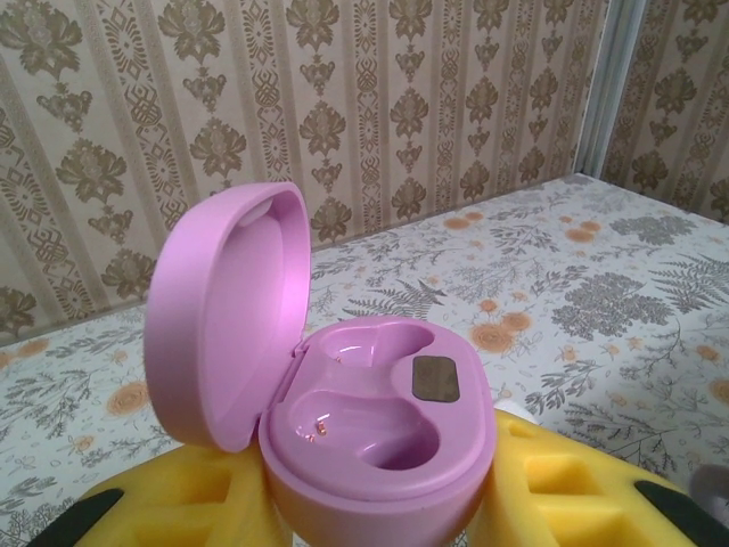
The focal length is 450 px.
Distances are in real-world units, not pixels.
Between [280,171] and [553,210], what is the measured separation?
444 millimetres

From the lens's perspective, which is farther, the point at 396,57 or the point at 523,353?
the point at 396,57

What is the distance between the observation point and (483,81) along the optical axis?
0.70 m

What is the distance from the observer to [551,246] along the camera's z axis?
63.1cm

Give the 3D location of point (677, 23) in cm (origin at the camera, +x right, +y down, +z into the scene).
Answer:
(49.5, -40.2, 70.4)

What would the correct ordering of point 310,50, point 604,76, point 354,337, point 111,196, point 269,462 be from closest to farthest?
1. point 269,462
2. point 354,337
3. point 111,196
4. point 310,50
5. point 604,76

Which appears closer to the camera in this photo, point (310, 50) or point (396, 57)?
point (310, 50)

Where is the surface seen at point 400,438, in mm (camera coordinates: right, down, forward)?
(5, 28, 75)

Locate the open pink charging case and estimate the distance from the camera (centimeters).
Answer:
(376, 427), 7.7 centimeters

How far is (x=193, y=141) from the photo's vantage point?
530mm

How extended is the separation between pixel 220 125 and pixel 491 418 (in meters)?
0.54

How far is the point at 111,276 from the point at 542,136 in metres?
0.75

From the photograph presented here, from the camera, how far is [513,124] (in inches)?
30.48

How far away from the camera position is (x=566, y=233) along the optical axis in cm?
66.5

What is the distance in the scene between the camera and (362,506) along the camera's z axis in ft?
0.20

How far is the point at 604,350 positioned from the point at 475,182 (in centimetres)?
42.0

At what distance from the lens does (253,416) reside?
0.08 metres

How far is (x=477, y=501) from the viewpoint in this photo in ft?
0.23
